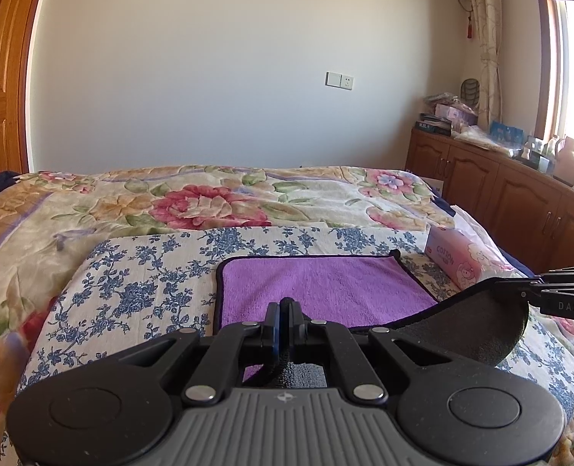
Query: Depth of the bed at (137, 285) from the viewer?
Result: Its depth is about 29.7 centimeters.
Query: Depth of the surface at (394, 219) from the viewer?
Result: Its depth is about 62.7 centimeters.
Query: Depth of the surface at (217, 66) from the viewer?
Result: Its depth is about 122.8 centimeters.
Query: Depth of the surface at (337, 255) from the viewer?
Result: Its depth is about 40.8 centimeters.
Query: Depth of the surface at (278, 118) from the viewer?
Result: Its depth is about 142.5 centimeters.
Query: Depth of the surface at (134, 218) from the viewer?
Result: Its depth is about 49.4 centimeters.
